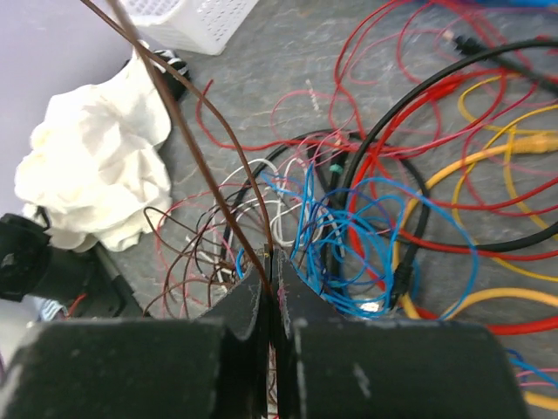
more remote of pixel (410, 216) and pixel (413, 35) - pixel (413, 35)
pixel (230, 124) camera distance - 0.456 meters
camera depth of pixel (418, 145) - 0.306 meters
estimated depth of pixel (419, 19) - 0.371 meters
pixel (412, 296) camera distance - 0.255 meters
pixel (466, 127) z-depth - 0.281 meters
